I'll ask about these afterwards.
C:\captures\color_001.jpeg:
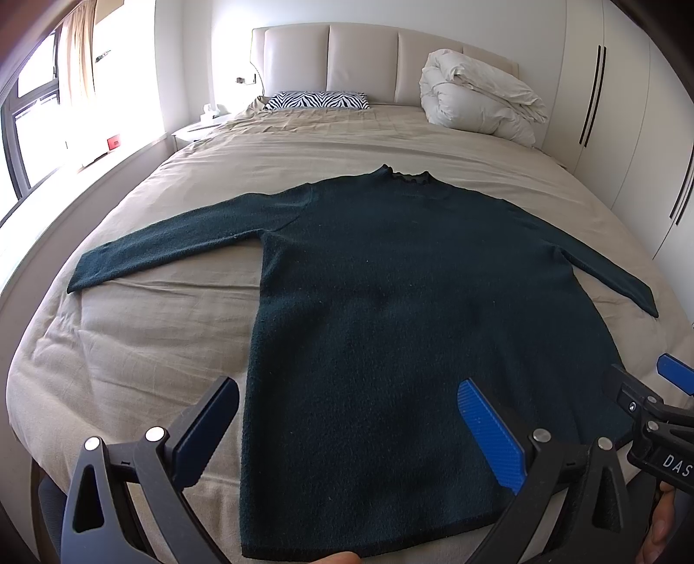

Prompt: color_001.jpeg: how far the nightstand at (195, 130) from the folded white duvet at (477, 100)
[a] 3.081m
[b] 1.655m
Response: b

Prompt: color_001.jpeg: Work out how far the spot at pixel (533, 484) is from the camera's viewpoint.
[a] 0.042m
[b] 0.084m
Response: a

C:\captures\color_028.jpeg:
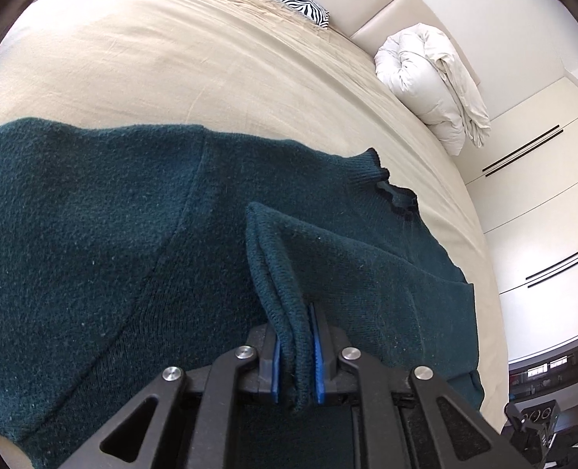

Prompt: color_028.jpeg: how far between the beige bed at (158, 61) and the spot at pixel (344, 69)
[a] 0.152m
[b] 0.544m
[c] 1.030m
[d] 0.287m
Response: b

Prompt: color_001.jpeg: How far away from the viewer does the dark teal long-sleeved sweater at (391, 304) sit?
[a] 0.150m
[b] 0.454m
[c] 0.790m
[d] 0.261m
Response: d

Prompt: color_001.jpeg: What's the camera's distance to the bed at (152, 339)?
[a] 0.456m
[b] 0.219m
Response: b

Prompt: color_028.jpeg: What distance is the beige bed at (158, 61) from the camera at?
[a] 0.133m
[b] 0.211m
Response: a

